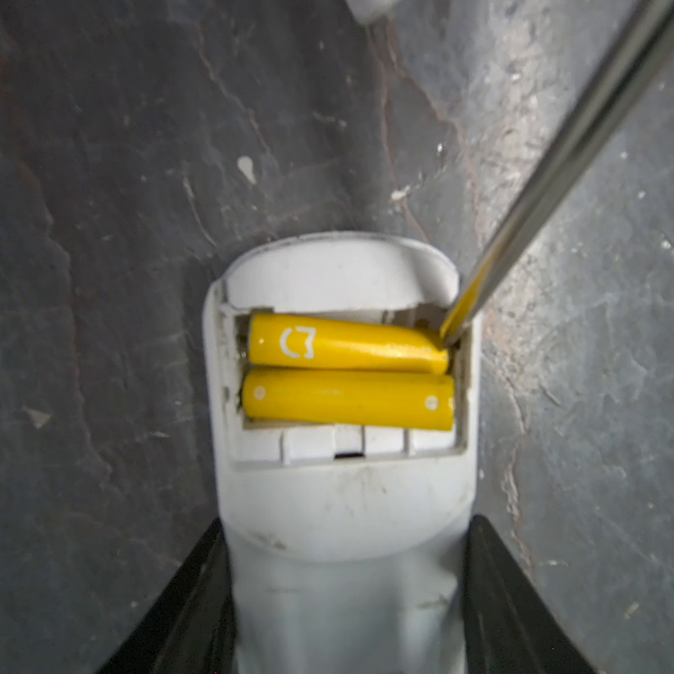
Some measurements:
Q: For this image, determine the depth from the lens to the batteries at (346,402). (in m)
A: 0.074 metres
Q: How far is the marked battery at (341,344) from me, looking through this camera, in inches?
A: 2.9 inches
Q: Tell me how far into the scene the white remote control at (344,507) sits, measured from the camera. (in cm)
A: 7.7 centimetres
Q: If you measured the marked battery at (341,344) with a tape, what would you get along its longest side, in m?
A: 0.040 metres
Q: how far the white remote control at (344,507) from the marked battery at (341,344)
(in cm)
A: 3.1 centimetres
